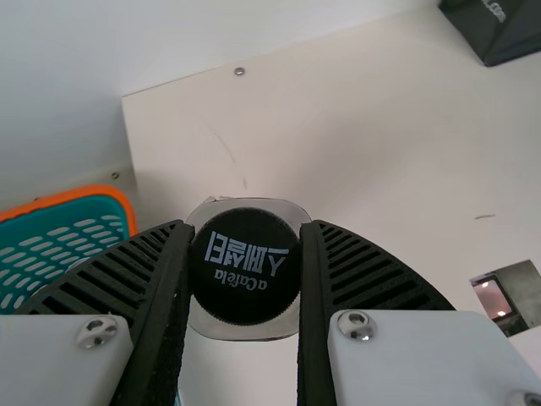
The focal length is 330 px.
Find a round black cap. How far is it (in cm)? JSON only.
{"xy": [245, 253], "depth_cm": 10.8}
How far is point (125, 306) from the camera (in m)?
0.08
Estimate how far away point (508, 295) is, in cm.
33.5
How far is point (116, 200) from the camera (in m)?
0.34
